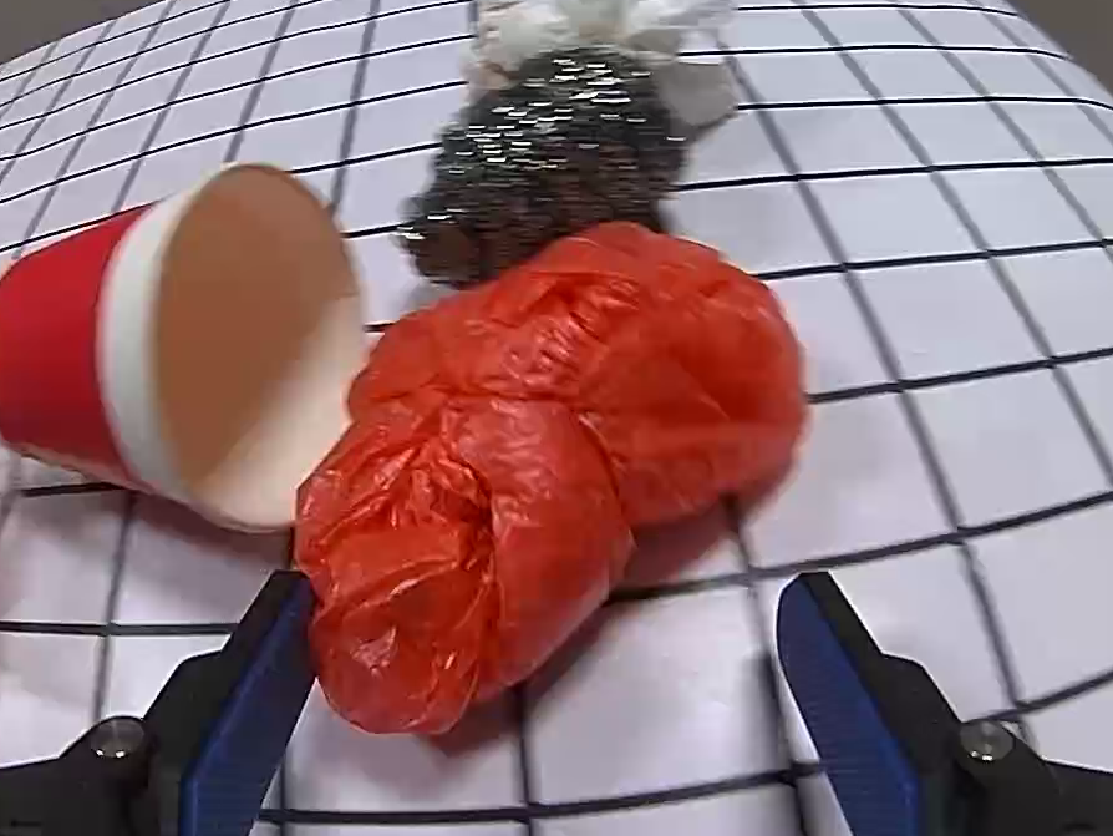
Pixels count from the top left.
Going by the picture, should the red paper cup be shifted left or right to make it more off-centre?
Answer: Left.
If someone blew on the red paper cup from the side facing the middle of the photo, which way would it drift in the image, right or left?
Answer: Left.
